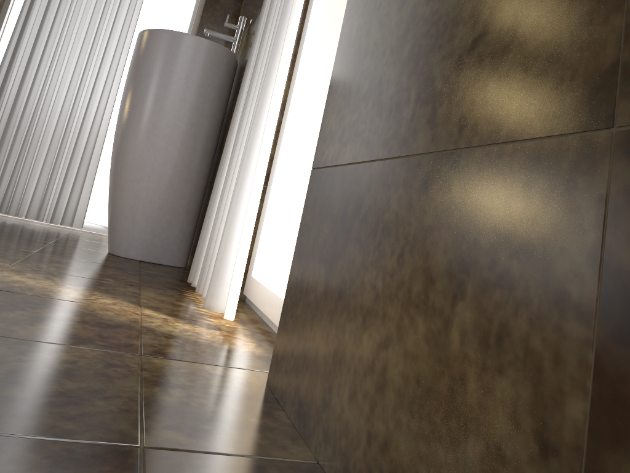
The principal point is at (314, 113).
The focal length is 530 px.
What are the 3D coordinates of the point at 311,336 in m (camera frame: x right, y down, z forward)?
(-0.01, 0.31, 0.73)

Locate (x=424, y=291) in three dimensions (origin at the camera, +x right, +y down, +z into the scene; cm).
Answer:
(10, 17, 50)

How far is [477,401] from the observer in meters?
0.39

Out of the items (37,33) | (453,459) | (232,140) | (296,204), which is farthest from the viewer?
(37,33)

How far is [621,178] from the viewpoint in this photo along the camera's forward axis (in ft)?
1.07

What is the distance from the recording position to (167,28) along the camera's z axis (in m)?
4.03

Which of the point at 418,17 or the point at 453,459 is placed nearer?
the point at 453,459

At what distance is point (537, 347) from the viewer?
35 cm

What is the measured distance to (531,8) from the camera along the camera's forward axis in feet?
1.50

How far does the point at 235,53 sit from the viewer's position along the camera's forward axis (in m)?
2.39

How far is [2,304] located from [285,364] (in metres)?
0.58

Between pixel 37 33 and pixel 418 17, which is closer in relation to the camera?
pixel 418 17

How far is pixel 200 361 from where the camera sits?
910 mm

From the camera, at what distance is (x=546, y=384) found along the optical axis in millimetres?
338

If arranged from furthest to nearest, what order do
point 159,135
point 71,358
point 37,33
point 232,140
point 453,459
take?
1. point 37,33
2. point 159,135
3. point 232,140
4. point 71,358
5. point 453,459

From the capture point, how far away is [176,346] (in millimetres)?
970

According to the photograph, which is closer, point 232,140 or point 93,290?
point 93,290

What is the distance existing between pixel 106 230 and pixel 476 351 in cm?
348

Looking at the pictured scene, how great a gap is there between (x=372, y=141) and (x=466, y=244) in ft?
0.89

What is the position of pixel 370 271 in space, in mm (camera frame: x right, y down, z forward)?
(64, 182, 613)

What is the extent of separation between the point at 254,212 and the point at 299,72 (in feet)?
2.02

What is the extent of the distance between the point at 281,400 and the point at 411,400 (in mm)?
373

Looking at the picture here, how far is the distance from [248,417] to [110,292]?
2.50 ft
